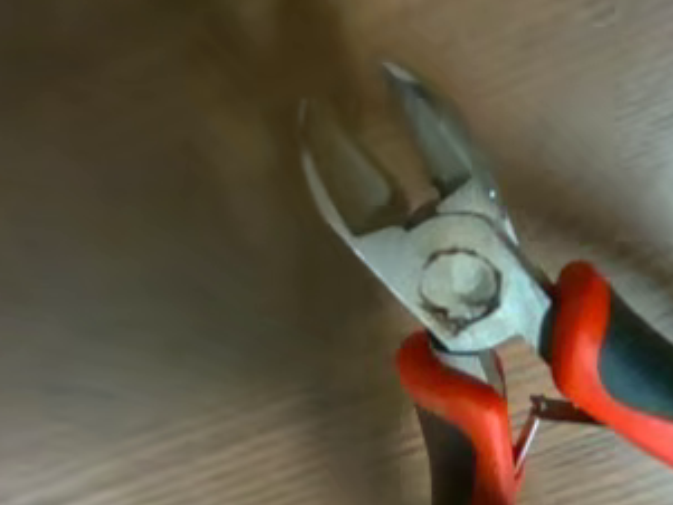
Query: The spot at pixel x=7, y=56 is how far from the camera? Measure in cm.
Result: It's about 9.8 centimetres away.
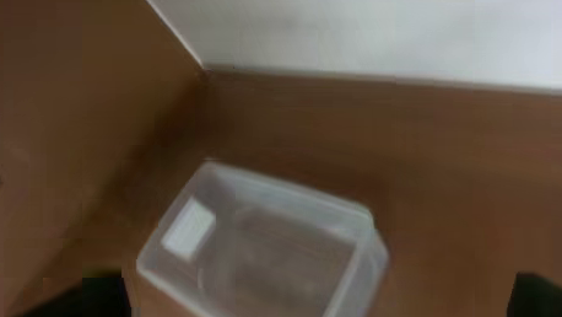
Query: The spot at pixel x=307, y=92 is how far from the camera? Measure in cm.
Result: It's about 78.0 centimetres away.
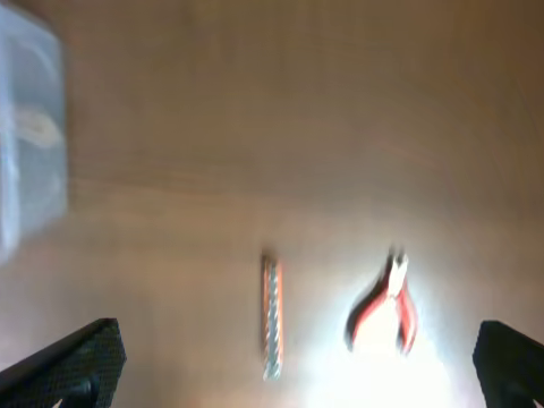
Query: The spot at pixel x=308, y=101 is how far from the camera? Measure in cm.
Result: It's about 34.3 centimetres away.
